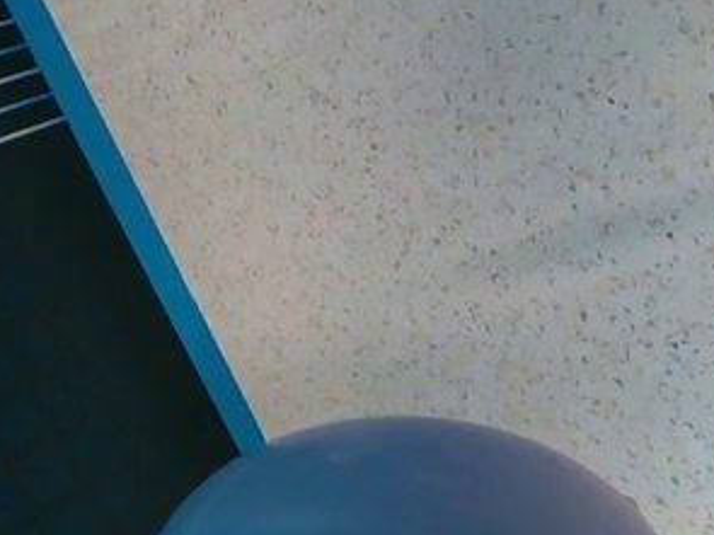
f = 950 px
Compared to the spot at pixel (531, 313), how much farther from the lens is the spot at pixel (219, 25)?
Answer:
The gap is 0.086 m.
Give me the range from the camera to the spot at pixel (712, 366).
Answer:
It's roughly 0.300 m from the lens.
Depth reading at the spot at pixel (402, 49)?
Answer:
0.353 m or so.
